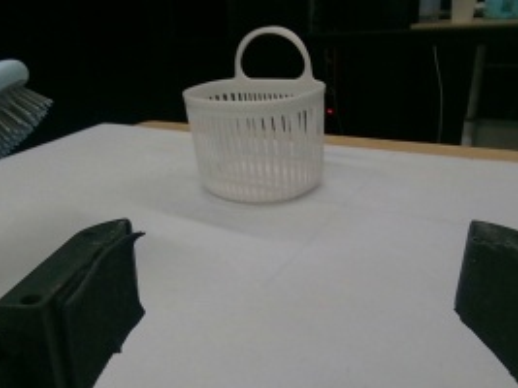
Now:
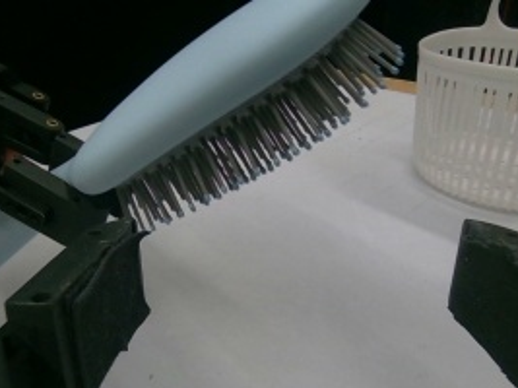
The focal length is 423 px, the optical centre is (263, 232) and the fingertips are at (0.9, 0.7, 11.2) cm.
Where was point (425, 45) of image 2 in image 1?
[191, 94]
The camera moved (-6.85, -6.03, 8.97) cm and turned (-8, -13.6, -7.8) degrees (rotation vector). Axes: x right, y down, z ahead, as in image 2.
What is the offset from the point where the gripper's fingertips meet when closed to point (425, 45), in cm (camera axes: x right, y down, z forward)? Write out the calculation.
Same point in image 1: (191, 94)
Lens distortion: small
With the camera's turn undone = (191, 94) rotated by (8, 13.6, 7.8) degrees = (315, 24)
Disparity in x = 315 - 425 = -110 px
Pixels from centre = 315 - 263 = 52 px
Depth = (focal length * move right - pixels from centre * move ahead) / disparity = (423 * (-6.85) - 52 * 8.97) / (-110) = (-2897.55 - 466.44) / (-110) = -3363.99 / (-110) = 30.6 cm
Right of the camera: about 11.9 cm
Down from the camera: about -13.6 cm
From the fingertips = (right, down, depth) - fingertips = (11.9, -13.6, 30.6) - (0.9, 0.7, 11.2) = (11.0, -14.3, 19.4) cm
Between the fingers? no
